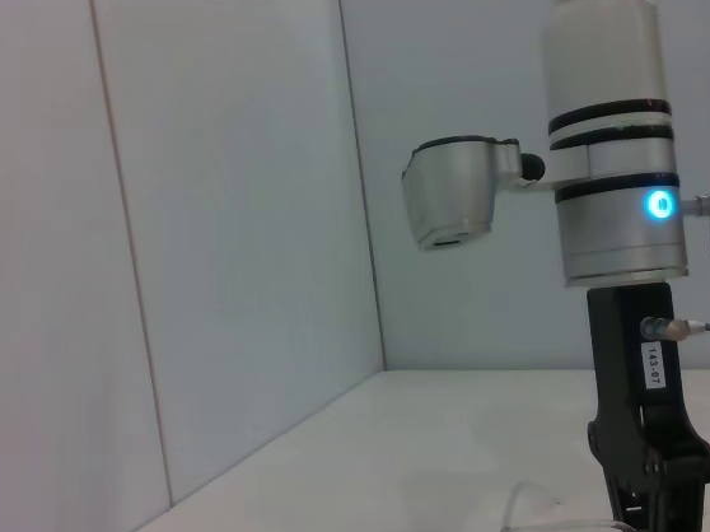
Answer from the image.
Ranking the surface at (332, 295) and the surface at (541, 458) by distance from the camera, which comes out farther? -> The surface at (332, 295).
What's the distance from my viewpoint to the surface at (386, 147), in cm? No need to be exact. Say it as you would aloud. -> Eighty-seven centimetres.
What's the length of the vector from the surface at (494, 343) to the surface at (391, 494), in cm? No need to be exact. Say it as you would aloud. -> Thirty-three centimetres.
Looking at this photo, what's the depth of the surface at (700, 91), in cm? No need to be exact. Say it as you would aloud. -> Seventy-three centimetres.
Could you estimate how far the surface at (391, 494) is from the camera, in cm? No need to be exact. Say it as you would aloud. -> Fifty-six centimetres.
